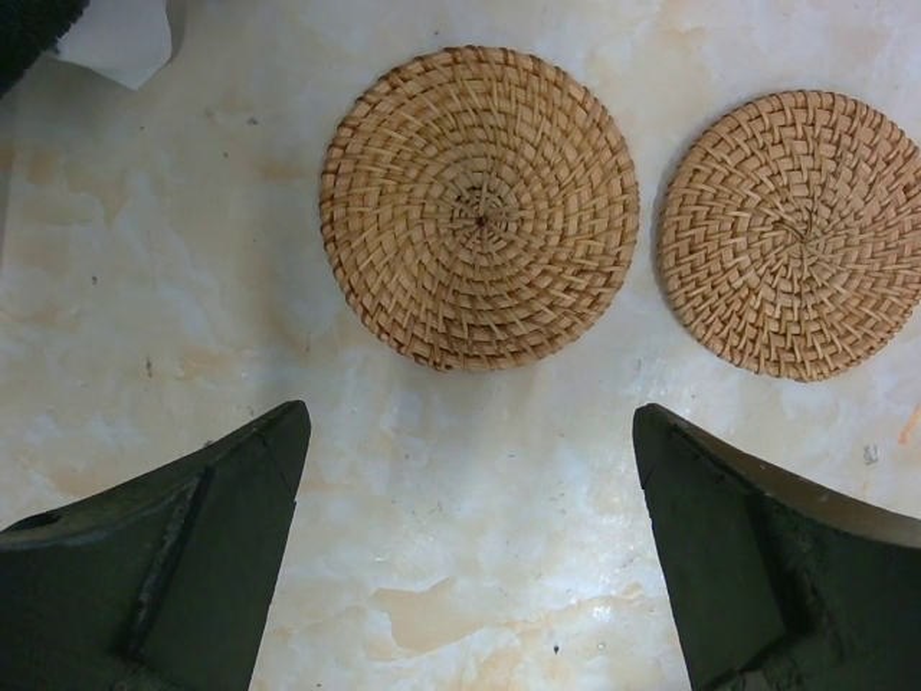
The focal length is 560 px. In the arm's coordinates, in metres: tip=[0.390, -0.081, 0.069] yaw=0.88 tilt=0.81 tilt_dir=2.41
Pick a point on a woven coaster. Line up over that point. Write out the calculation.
Woven coaster: at (481, 195)
Where the gripper would land: (468, 392)
Gap right in the picture: about 0.005 m
Gap up in the picture: about 0.068 m
Picture right, in the arm's axes = (cos(yaw), sin(yaw)) = (cos(0.88), sin(0.88)) = (0.637, 0.771)
Picture up, in the arm's axes = (-sin(yaw), cos(yaw)) = (-0.771, 0.637)
Move = gap right * picture right + gap up * picture up = 0.005 * (0.637, 0.771) + 0.068 * (-0.771, 0.637) = (-0.049, 0.047) m
New position = tip + move = (0.390, -0.081) + (-0.049, 0.047) = (0.341, -0.034) m
Length of the move = sqrt((-0.049)^2 + 0.047^2) = 0.068 m
Lined up before the move (within 0.02 m)? 0.068 >= 0.02, so no
